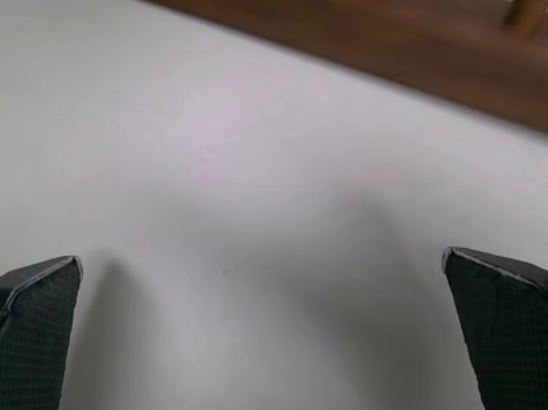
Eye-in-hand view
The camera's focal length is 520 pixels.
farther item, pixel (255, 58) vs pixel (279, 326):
Pixel (255, 58).
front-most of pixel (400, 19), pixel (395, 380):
Pixel (395, 380).
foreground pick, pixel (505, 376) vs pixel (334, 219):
Pixel (505, 376).
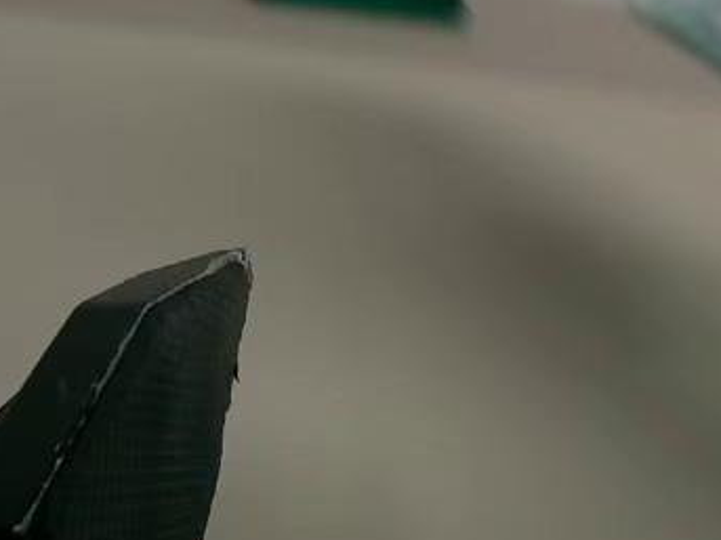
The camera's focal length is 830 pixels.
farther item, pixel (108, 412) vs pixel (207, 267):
Pixel (207, 267).
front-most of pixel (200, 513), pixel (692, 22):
Pixel (200, 513).
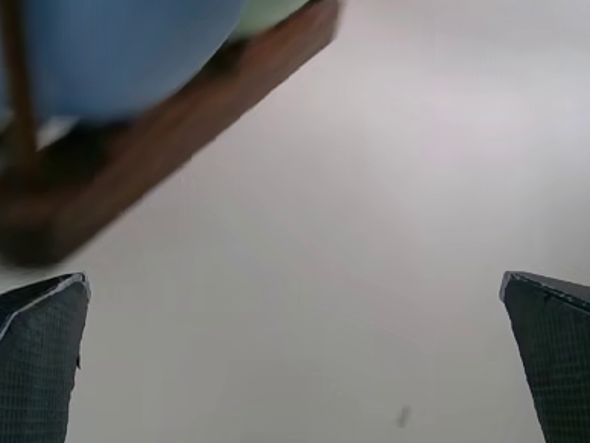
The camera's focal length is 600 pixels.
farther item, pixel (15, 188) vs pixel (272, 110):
Pixel (272, 110).
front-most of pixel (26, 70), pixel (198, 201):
Pixel (26, 70).
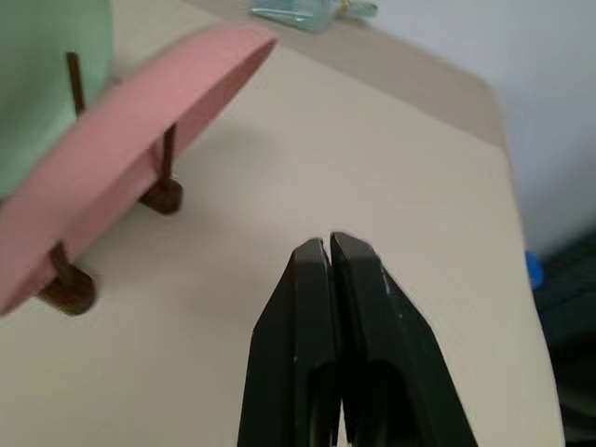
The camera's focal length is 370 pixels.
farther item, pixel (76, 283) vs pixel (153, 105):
Pixel (76, 283).
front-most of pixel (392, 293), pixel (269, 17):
Pixel (392, 293).
